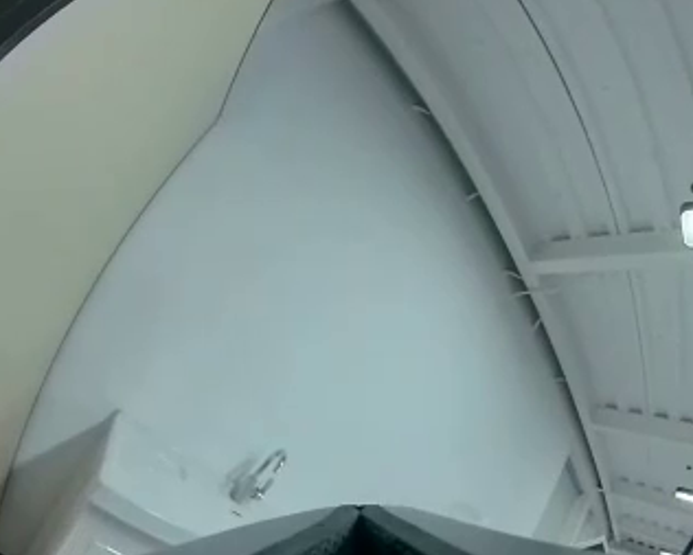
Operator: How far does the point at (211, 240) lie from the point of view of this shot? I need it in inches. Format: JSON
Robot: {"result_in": 45.6}
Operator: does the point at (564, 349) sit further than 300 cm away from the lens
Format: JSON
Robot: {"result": false}
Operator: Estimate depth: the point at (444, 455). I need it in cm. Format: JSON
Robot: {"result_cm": 167.9}
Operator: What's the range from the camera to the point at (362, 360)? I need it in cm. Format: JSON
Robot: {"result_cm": 144.7}
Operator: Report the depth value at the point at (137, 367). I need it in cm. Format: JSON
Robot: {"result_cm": 96.8}
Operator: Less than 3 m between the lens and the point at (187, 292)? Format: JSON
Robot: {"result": true}
